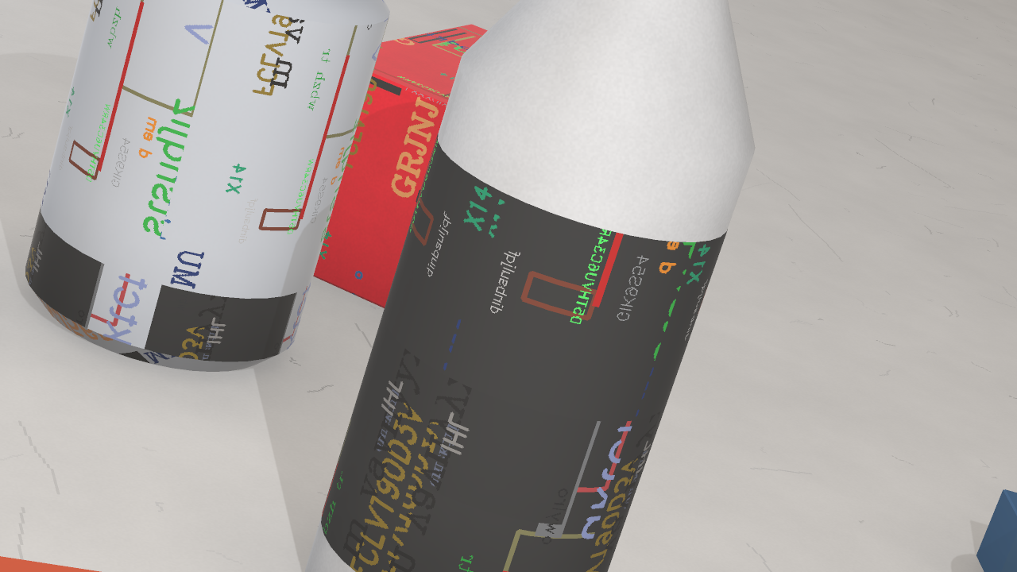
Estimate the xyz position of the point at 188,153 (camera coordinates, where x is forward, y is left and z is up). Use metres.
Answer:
(0.599, 0.082, 0.034)

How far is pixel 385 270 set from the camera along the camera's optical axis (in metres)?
0.714

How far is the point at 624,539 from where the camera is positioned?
609 millimetres

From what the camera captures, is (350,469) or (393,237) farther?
(393,237)

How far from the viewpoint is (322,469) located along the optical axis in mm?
594

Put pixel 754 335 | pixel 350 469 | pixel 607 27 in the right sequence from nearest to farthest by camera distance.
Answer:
pixel 607 27
pixel 350 469
pixel 754 335

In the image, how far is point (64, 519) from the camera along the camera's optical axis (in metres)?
0.526

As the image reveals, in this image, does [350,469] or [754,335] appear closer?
[350,469]

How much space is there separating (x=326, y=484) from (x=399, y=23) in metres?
0.523

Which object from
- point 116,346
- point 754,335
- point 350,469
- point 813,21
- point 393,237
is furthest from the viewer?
point 813,21

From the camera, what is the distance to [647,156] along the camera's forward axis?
0.472m

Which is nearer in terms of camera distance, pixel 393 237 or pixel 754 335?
pixel 393 237

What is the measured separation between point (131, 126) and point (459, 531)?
0.163 m

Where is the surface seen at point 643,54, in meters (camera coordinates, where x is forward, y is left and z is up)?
(0.474, -0.027, 0.047)

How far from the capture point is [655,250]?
481 millimetres

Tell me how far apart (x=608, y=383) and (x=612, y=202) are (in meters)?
0.041

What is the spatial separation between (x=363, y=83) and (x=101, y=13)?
71mm

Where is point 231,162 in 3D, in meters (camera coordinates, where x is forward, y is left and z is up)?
(0.600, 0.071, 0.032)

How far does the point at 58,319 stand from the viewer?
629 mm

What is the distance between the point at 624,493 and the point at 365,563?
0.193 ft

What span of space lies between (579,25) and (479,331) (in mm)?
67

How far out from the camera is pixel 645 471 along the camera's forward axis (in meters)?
0.658

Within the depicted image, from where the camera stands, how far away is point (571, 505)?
50.0cm
